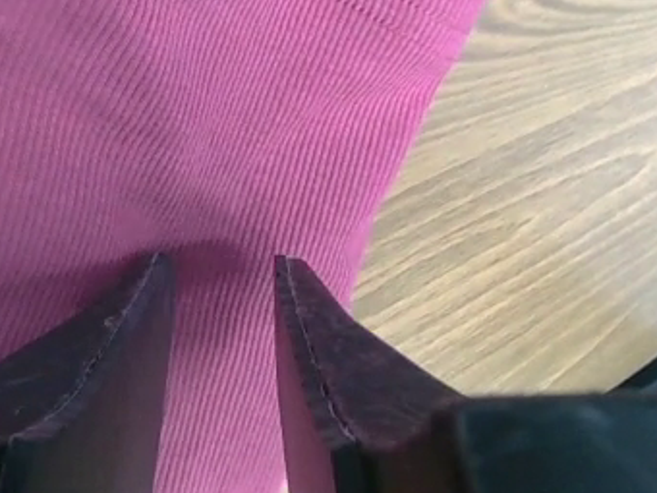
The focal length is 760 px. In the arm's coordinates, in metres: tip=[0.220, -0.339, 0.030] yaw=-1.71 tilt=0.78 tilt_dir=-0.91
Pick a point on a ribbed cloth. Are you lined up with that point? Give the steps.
Ribbed cloth: pixel (16, 2)
Spot straight below the gripper: (205, 259)
Error right in the image ≈ -0.033 m
Error up in the image ≈ 0.054 m
Image right, in the arm's axes = (cos(yaw), sin(yaw)) = (cos(-1.71), sin(-1.71)) = (-0.139, -0.990)
Image up, in the arm's axes = (-sin(yaw), cos(yaw)) = (0.990, -0.139)
Move = error right · image right + error up · image up = -0.033 · (-0.139, -0.990) + 0.054 · (0.990, -0.139) = (0.058, 0.025) m
New position = tip + move = (0.220, -0.339) + (0.058, 0.025) = (0.278, -0.314) m
Length of the move = √(0.058² + 0.025²) = 0.063 m
Lined up (within 0.02 m)? 0.063 ≥ 0.02, so no
